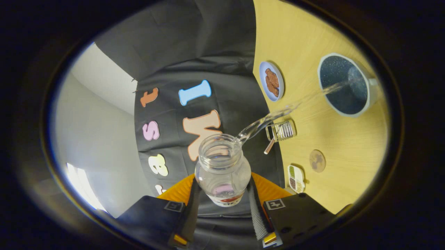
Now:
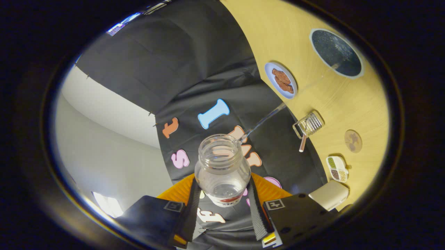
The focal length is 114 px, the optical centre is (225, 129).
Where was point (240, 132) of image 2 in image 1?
[215, 117]
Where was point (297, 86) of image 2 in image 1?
[283, 92]
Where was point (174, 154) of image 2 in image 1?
[146, 124]
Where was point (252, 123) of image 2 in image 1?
[229, 111]
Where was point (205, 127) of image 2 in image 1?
[183, 103]
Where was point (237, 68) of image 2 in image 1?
[233, 56]
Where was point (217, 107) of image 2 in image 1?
[201, 87]
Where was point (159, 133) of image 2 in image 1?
[136, 100]
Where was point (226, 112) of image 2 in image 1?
[208, 94]
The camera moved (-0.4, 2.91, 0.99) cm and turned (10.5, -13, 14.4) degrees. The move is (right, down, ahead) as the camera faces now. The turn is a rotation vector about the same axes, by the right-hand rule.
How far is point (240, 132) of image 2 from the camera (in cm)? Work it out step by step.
Match in image 1: (215, 117)
Lens distortion: small
With the camera's turn undone = (215, 117) rotated by (-10.5, 13, -14.4) degrees = (241, 137)
Disparity in y = 137 − 132 = 5 px, too small to triangulate
Depth ≈ 82.3 cm
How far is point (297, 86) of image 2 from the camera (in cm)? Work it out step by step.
Match in image 1: (283, 92)
Lens distortion: too large to triangulate
Depth ≈ 34.7 cm
